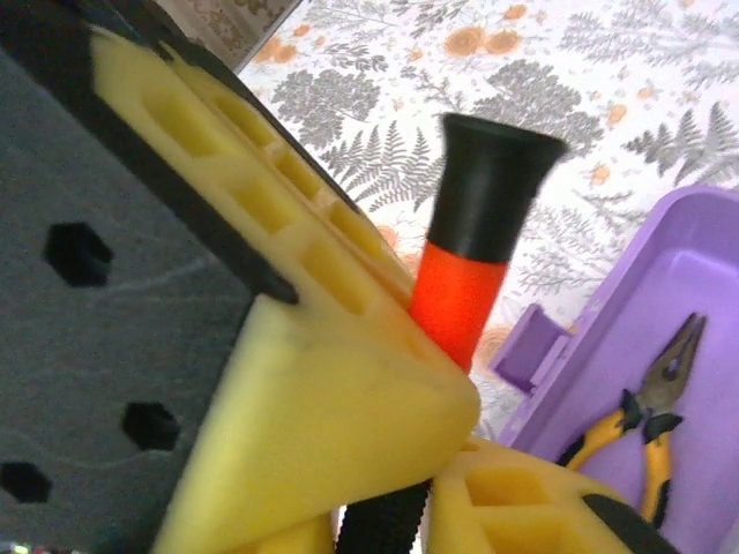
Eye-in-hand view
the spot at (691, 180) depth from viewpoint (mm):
325
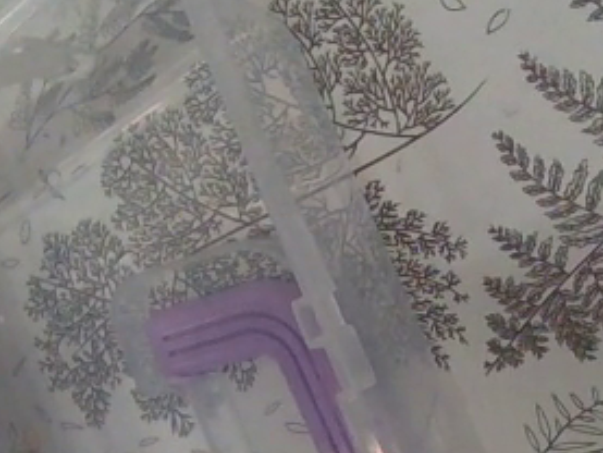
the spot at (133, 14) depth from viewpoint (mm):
247
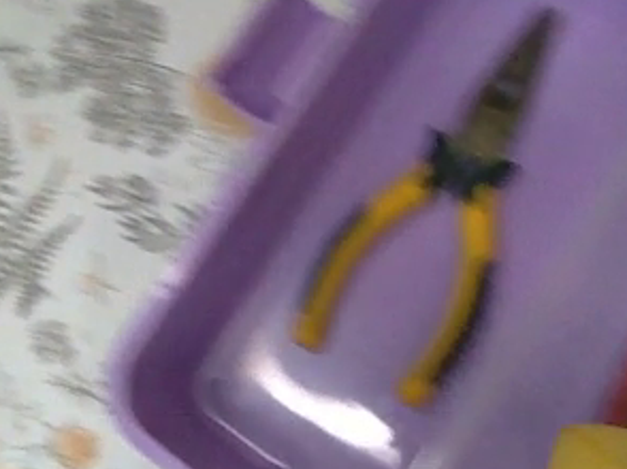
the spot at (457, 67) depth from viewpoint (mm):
344
